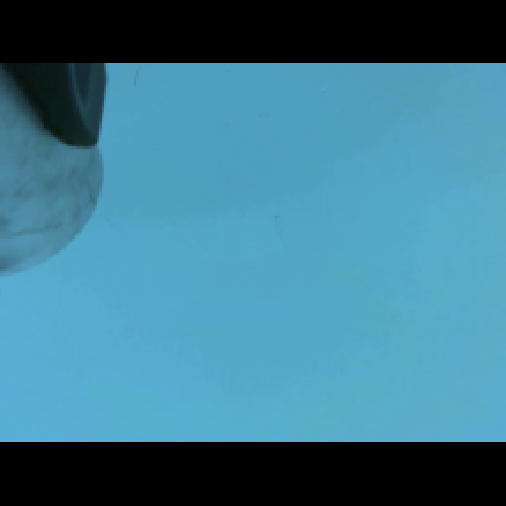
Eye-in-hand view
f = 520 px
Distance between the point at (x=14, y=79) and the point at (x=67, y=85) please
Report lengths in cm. about 0.8 cm
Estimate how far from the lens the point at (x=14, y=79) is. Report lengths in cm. about 8.6 cm
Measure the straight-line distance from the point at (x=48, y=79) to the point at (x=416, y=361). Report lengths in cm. about 29.3 cm
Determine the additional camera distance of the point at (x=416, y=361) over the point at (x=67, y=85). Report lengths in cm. about 23.8 cm
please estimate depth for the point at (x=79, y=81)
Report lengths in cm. about 10.0 cm
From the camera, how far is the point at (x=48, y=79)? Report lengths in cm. about 8.5 cm
